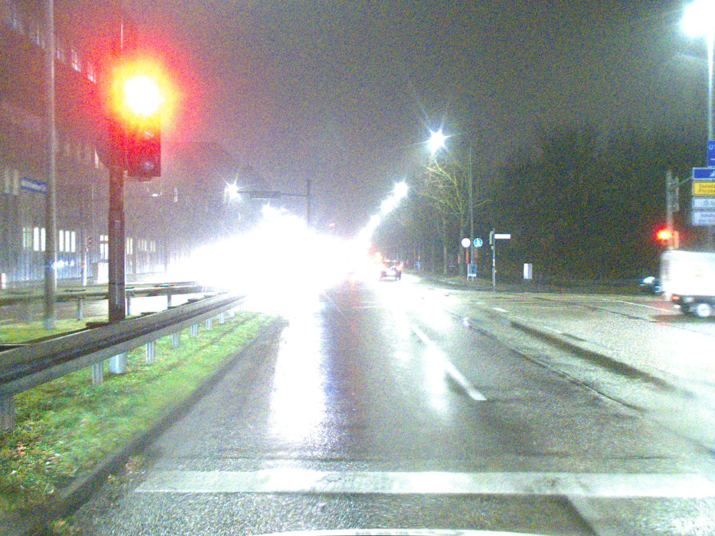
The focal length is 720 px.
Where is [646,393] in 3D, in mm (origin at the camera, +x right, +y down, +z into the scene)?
(3482, 1446, 8634)

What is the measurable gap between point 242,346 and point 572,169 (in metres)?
63.1

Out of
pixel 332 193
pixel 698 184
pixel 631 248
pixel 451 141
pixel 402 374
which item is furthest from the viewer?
pixel 451 141

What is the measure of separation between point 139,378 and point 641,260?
47.2 m

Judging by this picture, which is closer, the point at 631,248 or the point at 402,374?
the point at 402,374

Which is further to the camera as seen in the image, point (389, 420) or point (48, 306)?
point (48, 306)

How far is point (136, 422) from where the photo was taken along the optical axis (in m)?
6.18

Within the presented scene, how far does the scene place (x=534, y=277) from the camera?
53510 millimetres

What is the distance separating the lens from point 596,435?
21.6ft

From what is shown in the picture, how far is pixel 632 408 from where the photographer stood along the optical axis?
25.6ft

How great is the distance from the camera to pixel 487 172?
58499 millimetres

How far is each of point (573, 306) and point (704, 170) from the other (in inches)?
288

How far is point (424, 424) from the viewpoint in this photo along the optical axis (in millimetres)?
7009

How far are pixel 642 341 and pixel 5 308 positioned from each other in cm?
1254

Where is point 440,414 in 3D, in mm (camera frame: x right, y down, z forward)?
(863, 1443, 7463)

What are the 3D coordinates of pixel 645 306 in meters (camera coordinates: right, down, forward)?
(9.01, 1.15, 22.45)

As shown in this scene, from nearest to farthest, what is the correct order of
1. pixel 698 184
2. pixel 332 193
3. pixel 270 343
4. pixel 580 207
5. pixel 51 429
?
pixel 51 429 < pixel 270 343 < pixel 698 184 < pixel 332 193 < pixel 580 207

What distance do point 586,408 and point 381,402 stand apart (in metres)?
2.23

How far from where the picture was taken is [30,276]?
2123 inches

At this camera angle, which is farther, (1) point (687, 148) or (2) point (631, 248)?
(2) point (631, 248)

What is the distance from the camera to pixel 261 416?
289 inches

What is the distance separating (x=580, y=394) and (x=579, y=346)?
14.8 feet

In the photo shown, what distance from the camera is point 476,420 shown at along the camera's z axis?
7154 millimetres
